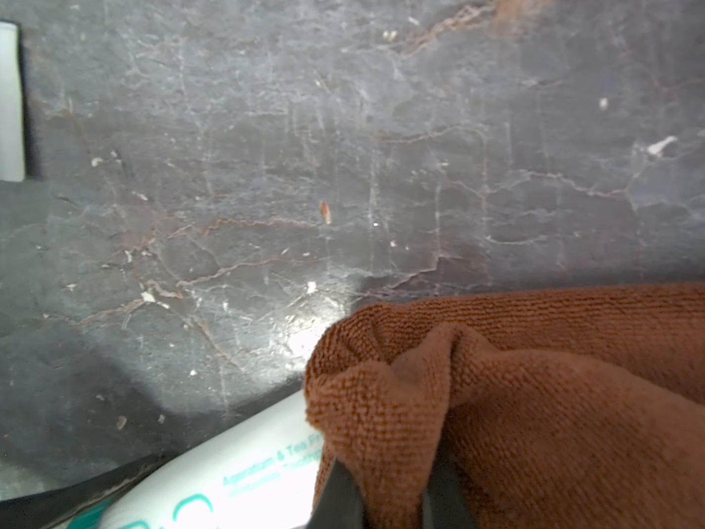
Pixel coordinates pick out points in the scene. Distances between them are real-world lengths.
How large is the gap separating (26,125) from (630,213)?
0.679ft

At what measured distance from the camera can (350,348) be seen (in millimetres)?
95

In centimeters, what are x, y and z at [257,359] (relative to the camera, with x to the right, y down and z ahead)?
(-3.4, 3.3, 12.9)

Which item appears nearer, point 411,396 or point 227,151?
point 411,396

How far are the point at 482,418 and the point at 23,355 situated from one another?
0.602 feet

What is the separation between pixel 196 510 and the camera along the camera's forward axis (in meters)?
0.114

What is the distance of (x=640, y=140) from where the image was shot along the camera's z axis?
86 mm

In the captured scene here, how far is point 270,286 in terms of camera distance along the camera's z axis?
0.402 feet

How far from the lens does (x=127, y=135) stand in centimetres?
12.4

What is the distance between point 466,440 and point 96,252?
14.3cm

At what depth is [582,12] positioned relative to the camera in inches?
3.32

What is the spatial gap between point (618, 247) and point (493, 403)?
0.199 feet

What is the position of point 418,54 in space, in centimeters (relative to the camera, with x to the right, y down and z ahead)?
(2.0, -5.9, 9.7)

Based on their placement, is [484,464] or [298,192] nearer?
[484,464]

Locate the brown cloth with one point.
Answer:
(562,429)

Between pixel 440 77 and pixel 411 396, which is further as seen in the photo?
pixel 440 77

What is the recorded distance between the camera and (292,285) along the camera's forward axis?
4.74 inches

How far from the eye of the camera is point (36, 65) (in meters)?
0.128
